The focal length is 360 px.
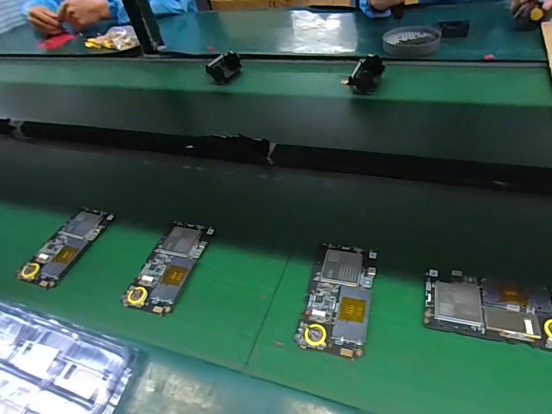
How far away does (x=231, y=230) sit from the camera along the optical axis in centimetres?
46.6

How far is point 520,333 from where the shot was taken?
1.031 ft

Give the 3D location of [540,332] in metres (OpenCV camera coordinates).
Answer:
(0.238, 0.113, 0.312)

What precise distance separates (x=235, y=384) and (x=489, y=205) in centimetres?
39.3

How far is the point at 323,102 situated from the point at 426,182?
0.889ft

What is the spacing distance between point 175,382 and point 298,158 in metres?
0.343

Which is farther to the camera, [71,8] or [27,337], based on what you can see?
[71,8]

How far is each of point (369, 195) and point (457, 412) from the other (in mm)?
287

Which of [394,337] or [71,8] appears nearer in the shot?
[394,337]

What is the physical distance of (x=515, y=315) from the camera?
0.327m

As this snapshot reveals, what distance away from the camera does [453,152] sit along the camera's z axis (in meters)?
0.618

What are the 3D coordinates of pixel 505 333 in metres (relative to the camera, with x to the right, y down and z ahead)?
(0.208, 0.115, 0.316)

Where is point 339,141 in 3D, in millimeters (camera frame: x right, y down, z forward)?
(121, -125, 676)

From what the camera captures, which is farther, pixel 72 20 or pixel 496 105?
pixel 72 20

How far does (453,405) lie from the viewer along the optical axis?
0.953 ft

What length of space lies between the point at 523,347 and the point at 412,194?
243mm

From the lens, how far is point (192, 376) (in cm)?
33.4

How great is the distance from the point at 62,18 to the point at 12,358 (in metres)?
1.163

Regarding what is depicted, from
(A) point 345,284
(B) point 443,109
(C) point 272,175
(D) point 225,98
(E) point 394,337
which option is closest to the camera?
(E) point 394,337

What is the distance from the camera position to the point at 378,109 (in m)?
0.658

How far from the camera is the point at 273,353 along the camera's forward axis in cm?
34.4

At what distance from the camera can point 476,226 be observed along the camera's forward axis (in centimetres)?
47.3

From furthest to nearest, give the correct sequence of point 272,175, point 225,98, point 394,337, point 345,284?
point 225,98 → point 272,175 → point 345,284 → point 394,337
